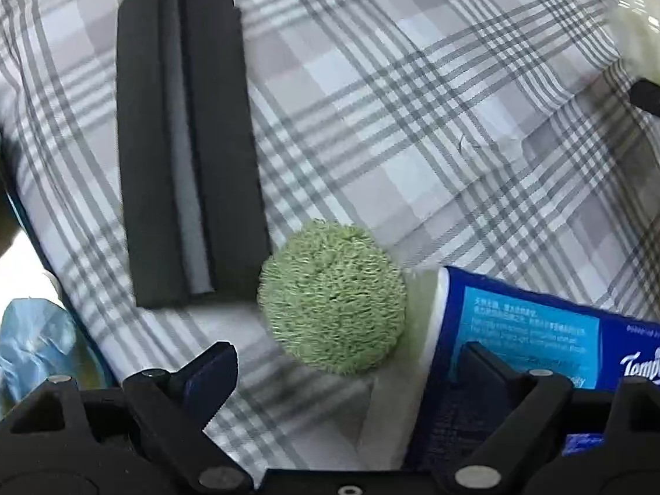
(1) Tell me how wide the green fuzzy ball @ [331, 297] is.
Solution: About 2.2in.
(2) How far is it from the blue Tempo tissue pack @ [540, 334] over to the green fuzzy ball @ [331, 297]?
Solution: About 3.3in.
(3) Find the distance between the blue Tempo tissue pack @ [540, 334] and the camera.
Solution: About 6.3in.
